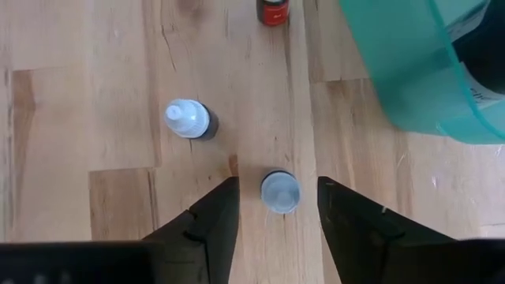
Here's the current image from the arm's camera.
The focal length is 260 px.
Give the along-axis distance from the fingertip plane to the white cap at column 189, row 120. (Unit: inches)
~0.3 inches

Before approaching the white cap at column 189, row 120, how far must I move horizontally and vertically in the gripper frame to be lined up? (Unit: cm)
left 3.9 centimetres; up 2.7 centimetres

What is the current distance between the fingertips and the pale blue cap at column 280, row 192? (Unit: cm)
~0.4 centimetres

